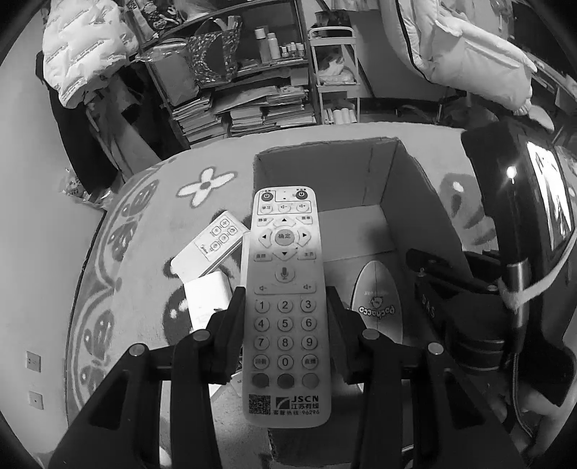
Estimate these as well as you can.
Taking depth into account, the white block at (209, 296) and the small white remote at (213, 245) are 0.069 metres apart.
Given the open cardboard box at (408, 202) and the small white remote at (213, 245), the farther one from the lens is the small white remote.
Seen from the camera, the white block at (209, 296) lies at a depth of 0.227 metres.
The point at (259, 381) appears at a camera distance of 0.088 metres.
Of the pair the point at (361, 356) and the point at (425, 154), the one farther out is the point at (425, 154).
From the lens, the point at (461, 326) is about 0.066 metres away.
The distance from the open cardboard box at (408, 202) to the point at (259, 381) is 0.196 metres.
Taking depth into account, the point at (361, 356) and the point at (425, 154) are 0.387 metres apart.
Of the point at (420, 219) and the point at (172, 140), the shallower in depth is the point at (420, 219).
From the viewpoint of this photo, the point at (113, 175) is 0.806 metres away.
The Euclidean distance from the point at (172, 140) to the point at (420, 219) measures 1.204 metres.
